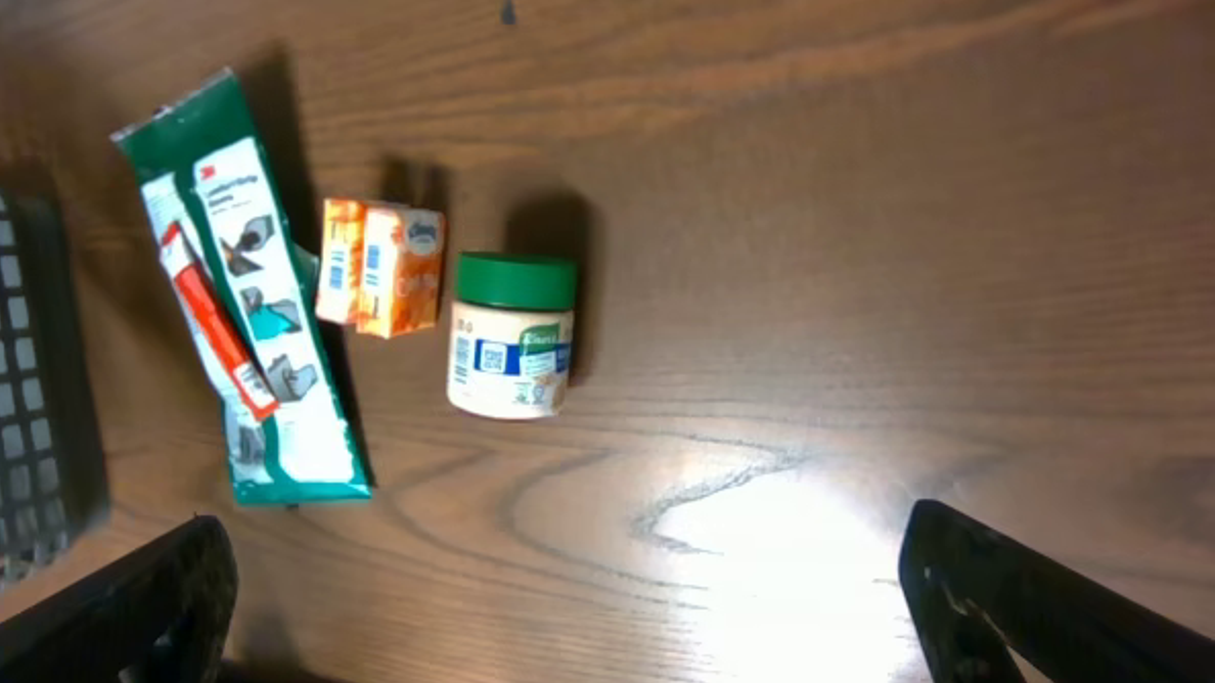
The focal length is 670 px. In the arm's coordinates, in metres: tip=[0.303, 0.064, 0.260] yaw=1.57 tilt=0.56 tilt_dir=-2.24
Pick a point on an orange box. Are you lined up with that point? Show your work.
Orange box: pixel (403, 228)
Spot straight below the gripper: (795, 350)
Offset right in the image ≈ -0.208 m
Offset up in the image ≈ 0.063 m
Image right, in the arm's axes = (cos(yaw), sin(yaw)) = (cos(1.57), sin(1.57)) = (0.001, 1.000)
Image up, in the arm's axes = (-sin(yaw), cos(yaw)) = (-1.000, 0.001)
Move = offset right × image right + offset up × image up = -0.208 × (0.001, 1.000) + 0.063 × (-1.000, 0.001) = (-0.063, -0.208) m
Goal = tip + move = (0.303, 0.064) + (-0.063, -0.208) = (0.240, -0.144) m
Length of the move = √((-0.063)² + (-0.208)²) = 0.217 m
Lined up (within 0.02 m)? 0.217 ≥ 0.02, so no
